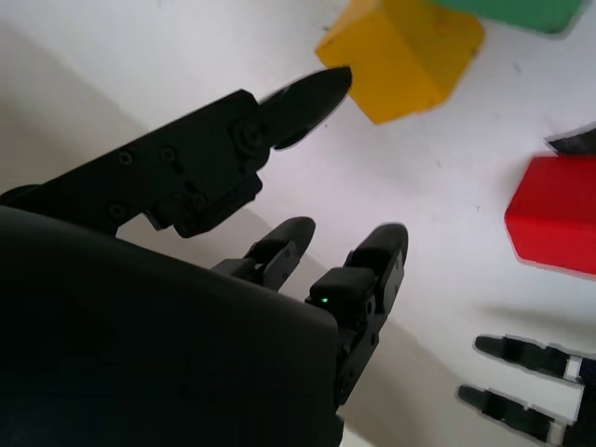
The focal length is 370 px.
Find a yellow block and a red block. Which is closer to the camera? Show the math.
Yellow block: at (399, 56), depth: about 14.5 cm
Red block: at (560, 214), depth: about 17.5 cm
Comparison: 14.5 < 17.5
Closer: yellow block
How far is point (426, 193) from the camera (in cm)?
30.7
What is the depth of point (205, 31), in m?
0.293
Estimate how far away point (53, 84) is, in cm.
61.4
